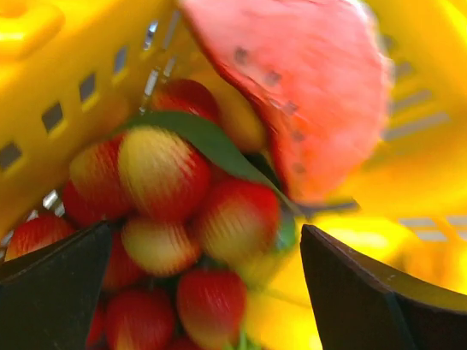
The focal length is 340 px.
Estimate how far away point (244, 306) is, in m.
0.167
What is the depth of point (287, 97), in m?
0.138
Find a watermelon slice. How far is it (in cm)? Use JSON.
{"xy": [297, 47], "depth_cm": 12.2}
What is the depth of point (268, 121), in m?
0.150
